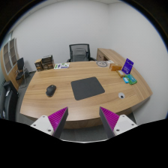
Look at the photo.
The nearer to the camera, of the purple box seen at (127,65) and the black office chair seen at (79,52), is the purple box.
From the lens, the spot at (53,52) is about 1683 mm away.
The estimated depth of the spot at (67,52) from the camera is 1780 mm.
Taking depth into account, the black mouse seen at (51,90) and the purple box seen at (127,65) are 903 mm apart.
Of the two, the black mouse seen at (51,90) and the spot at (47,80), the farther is the spot at (47,80).
